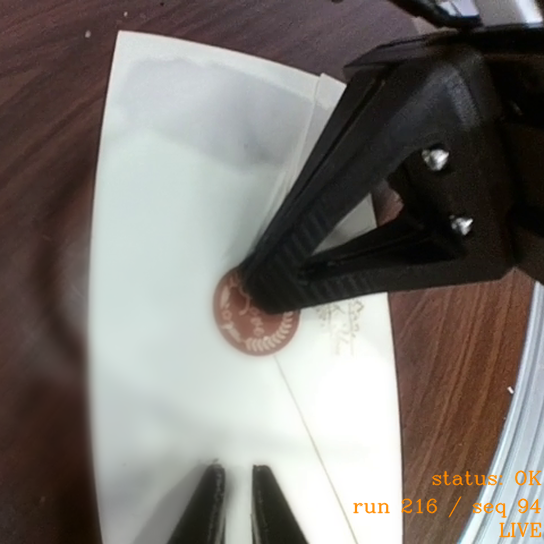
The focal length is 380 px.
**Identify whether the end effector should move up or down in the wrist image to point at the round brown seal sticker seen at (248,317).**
up

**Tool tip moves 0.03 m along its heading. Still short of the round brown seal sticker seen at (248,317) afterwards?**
yes

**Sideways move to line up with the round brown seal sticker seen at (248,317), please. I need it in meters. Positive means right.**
+0.003

